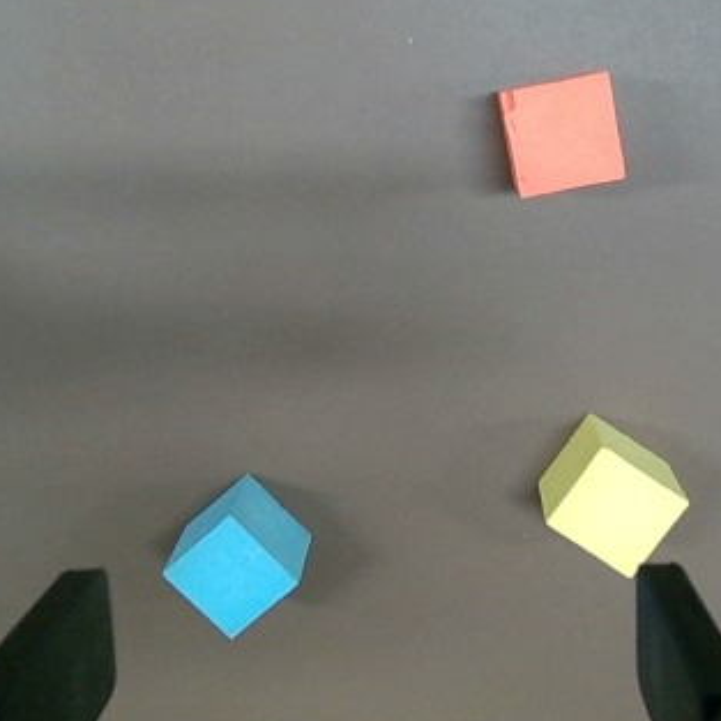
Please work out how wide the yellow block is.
approx. 7.8cm

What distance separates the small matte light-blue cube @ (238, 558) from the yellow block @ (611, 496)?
approx. 22.7cm

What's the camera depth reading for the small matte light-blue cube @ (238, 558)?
approx. 53.6cm

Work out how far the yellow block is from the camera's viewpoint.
approx. 52.4cm

